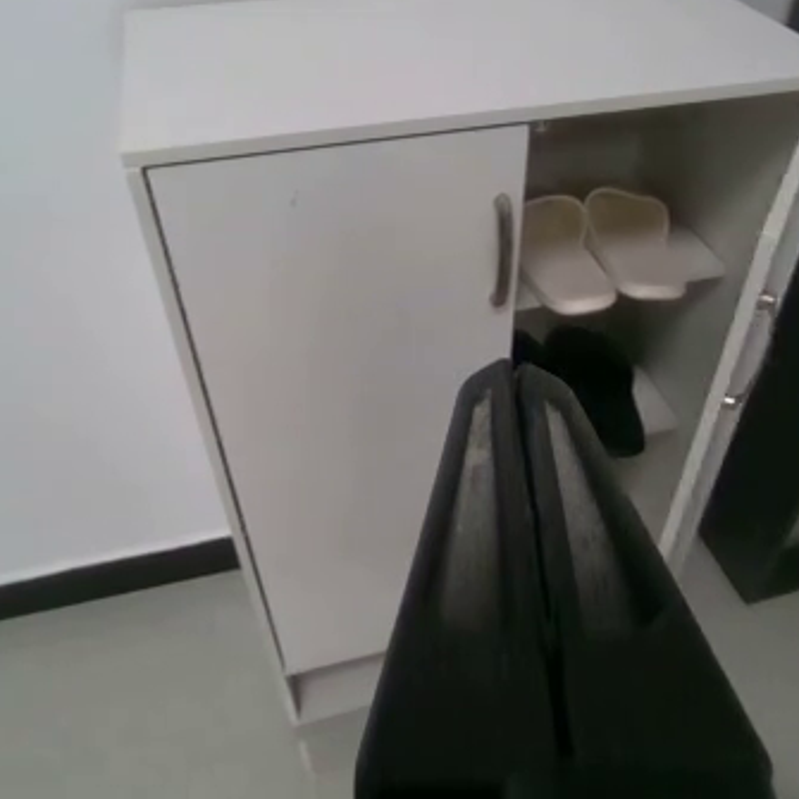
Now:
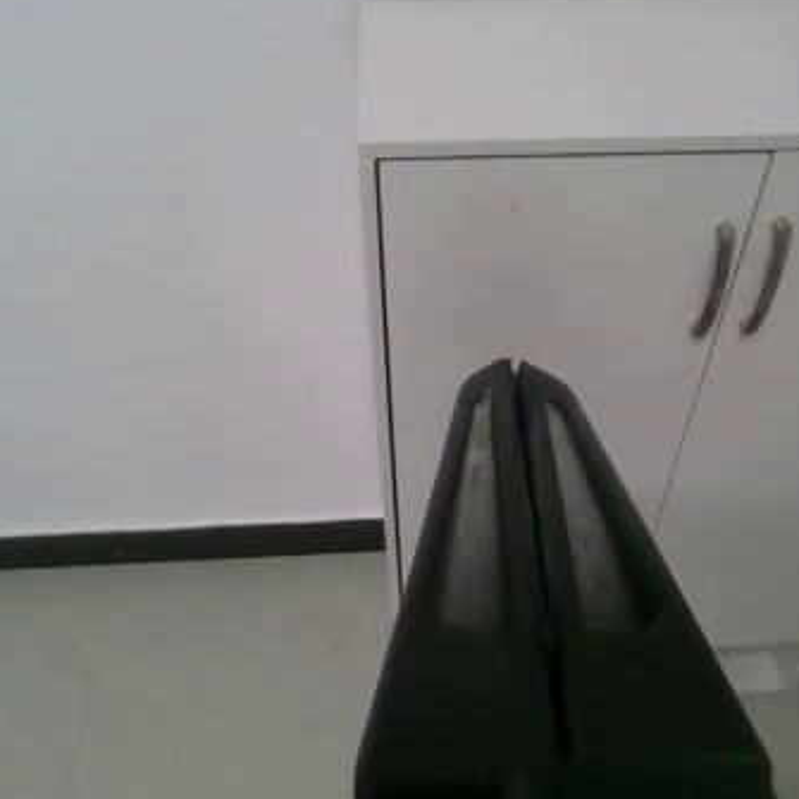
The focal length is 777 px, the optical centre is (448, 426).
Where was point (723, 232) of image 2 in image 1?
[501, 204]
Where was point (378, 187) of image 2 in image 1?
[150, 196]
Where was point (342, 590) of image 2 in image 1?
[216, 611]
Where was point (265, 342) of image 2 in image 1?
[90, 370]
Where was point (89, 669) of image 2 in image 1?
out of view
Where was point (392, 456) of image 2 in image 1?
[223, 465]
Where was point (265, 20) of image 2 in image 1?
[27, 38]
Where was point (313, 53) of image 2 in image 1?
[85, 69]
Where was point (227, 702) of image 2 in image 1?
[109, 747]
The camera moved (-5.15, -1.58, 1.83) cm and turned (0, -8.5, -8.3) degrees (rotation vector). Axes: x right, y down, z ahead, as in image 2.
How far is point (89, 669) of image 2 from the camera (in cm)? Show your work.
Same point in image 1: out of view, so can't triangulate
Depth by eye ≈ 120.6 cm
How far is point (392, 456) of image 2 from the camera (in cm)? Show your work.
Same point in image 1: (223, 465)
Lens distortion: small
With the camera's turn undone = (223, 465) rotated by (0, 8.5, 8.3) degrees = (340, 440)
Parallax in x = 340 - 392 = -52 px
Pixels from centre = 340 - 448 = -108 px
Depth = (focal length × move right - pixels from centre × move ahead) / parallax = (777 × (-5.15) - (-108) × 1.83) / (-52) = (-4001.55 - (-197.64)) / (-52) = -3803.91 / (-52) = 73.2 cm
